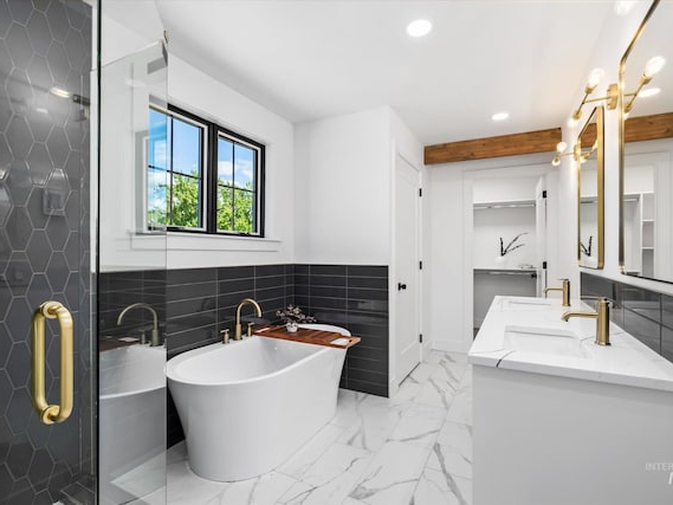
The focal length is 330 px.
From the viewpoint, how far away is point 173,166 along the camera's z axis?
7.68ft

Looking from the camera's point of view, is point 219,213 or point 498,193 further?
point 498,193

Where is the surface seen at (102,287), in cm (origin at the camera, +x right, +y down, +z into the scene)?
(-69, 11, 103)

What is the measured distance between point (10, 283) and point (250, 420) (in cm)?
124

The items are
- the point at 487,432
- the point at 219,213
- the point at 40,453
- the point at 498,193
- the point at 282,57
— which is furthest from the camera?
the point at 498,193

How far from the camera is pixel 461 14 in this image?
68.7 inches

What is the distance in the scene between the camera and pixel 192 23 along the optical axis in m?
1.87

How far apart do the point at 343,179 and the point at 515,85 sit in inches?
60.5

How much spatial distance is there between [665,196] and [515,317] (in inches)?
36.5

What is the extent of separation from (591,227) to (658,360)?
1.22 m

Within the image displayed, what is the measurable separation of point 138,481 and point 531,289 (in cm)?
473

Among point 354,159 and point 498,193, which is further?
point 498,193

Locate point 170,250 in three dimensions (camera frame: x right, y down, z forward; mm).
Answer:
(-1043, -15, 2172)

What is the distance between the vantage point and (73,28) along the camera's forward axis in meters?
1.66

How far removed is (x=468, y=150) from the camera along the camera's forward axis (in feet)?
12.3

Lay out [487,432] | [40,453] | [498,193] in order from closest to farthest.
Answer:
[487,432], [40,453], [498,193]

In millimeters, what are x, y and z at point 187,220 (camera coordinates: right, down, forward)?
(-1050, -227, 2423)

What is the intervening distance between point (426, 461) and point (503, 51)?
2554mm

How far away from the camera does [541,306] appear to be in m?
2.16

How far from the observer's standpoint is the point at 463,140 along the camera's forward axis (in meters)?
3.76

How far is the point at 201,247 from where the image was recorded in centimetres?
236

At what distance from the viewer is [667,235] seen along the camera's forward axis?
1.05 meters
